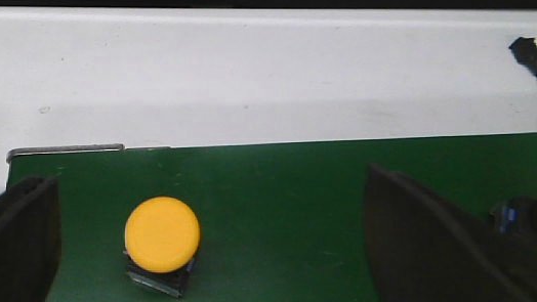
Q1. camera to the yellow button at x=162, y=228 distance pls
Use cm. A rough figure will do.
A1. 26 centimeters or so.

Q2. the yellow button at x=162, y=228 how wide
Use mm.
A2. roughly 37 millimeters

